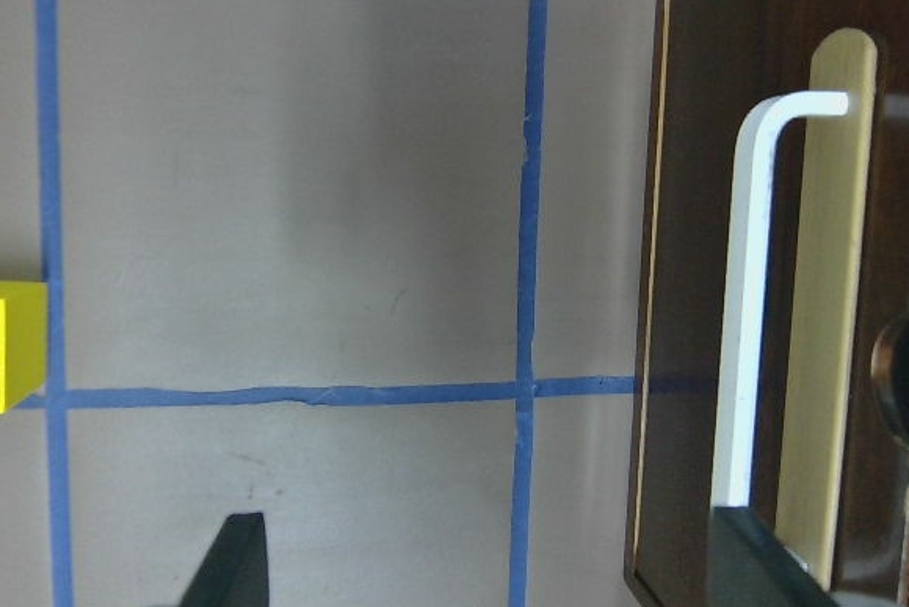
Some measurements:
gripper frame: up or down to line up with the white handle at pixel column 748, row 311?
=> up
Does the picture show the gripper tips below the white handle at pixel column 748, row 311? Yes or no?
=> yes
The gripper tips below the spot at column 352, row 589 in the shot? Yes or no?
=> no
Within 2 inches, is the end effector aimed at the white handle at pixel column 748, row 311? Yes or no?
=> no
